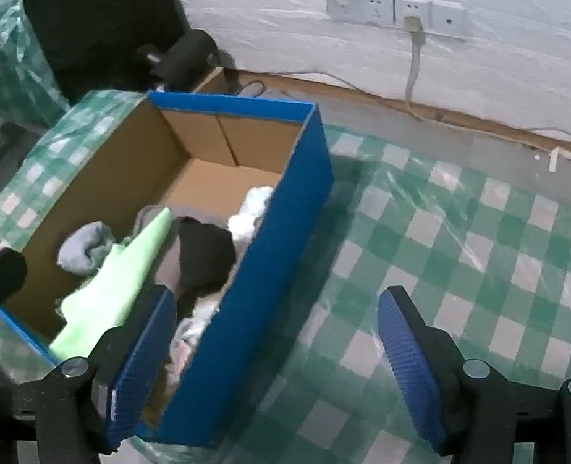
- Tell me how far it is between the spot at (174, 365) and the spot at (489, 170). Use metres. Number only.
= 0.818
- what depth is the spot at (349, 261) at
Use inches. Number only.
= 13.7
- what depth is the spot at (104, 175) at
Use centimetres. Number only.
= 38.9
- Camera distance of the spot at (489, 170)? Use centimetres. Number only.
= 81.3
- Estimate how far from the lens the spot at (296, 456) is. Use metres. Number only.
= 0.271
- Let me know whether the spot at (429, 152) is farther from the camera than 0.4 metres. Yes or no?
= yes
